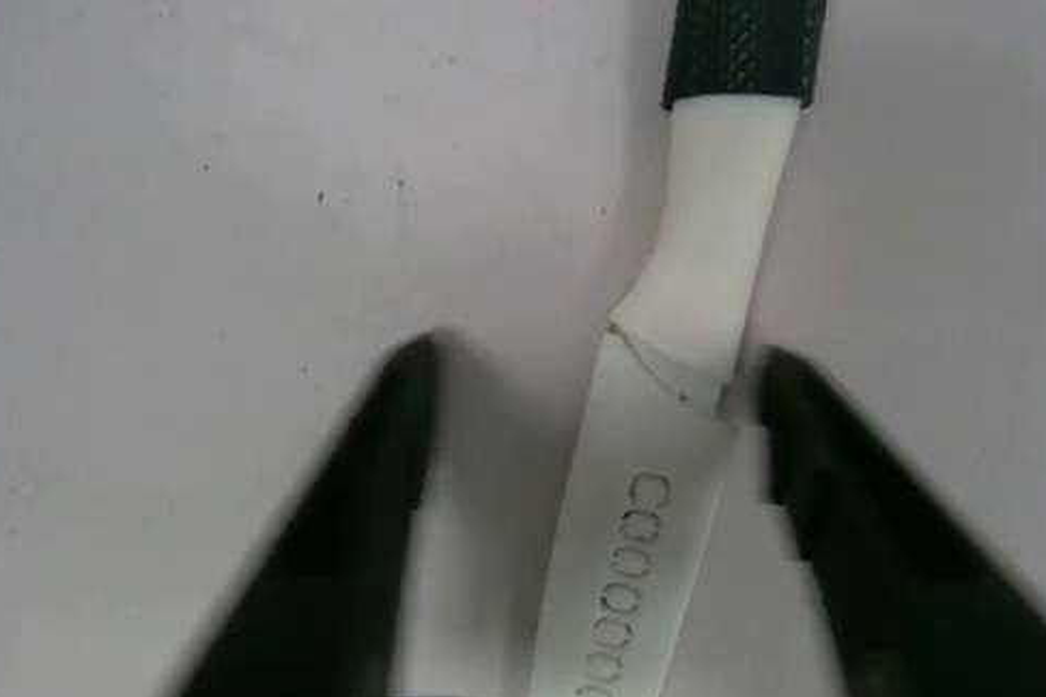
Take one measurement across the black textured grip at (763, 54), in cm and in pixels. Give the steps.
Actual size ≈ 2.3 cm
Edges: (670, 54), (818, 54)
Size in pixels = 818 - 670 = 148 px
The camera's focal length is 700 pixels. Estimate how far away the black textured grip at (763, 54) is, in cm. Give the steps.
Depth = focal length * actual size / size in pixels = 700 * 2.3 / 148 = 10.9 cm
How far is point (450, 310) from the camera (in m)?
0.125
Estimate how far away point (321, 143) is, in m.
0.119
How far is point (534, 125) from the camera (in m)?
0.119
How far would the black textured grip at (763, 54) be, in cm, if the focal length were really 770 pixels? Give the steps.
Depth = focal length * actual size / size in pixels = 770 * 2.3 / 148 = 12.0 cm
